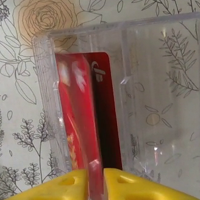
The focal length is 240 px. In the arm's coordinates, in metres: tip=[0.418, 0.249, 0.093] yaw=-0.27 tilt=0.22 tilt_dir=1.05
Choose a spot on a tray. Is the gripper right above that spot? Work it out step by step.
Tray: at (164, 107)
Going straight down, the gripper lands at: (88, 115)
Error right in the image ≈ 0.054 m
Error up in the image ≈ 0.004 m
Image right, in the arm's axes = (cos(yaw), sin(yaw)) = (cos(-0.27), sin(-0.27)) = (0.964, -0.267)
Image up, in the arm's axes = (-sin(yaw), cos(yaw)) = (0.267, 0.964)
Move = error right · image right + error up · image up = 0.054 · (0.964, -0.267) + 0.004 · (0.267, 0.964) = (0.053, -0.011) m
Goal = tip + move = (0.418, 0.249) + (0.053, -0.011) = (0.471, 0.238) m
Distance to move = √(0.053² + (-0.011)²) = 0.054 m
Lined up (within 0.02 m)? 0.054 ≥ 0.02, so no
